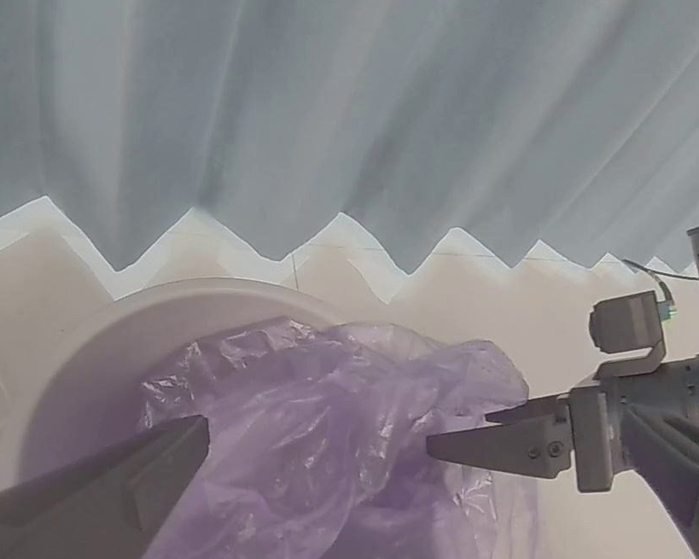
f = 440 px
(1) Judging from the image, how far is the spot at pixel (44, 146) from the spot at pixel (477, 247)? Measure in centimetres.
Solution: approx 66.0 centimeters
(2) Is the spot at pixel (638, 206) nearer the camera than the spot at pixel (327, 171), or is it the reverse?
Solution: The spot at pixel (327, 171).
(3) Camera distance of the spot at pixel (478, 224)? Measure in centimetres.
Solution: 71.9 centimeters, roughly.
